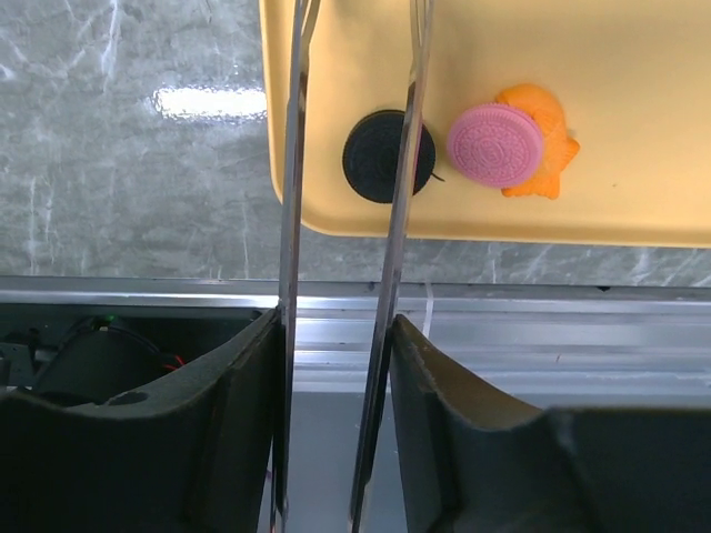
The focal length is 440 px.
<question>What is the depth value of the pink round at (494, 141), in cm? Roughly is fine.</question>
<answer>The pink round at (494, 141) has a depth from the camera of 20 cm.</answer>
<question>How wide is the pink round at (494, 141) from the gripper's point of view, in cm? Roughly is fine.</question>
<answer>To grasp the pink round at (494, 141), the gripper must open about 4 cm.</answer>
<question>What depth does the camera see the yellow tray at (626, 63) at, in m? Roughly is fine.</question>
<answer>Relative to the camera, the yellow tray at (626, 63) sits at a depth of 0.20 m.</answer>
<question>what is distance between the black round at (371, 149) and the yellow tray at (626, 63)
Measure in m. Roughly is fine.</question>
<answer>The actual distance between the black round at (371, 149) and the yellow tray at (626, 63) is close to 0.12 m.</answer>
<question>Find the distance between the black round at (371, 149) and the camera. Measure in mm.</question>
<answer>Measured from the camera, the black round at (371, 149) is 208 mm away.</answer>
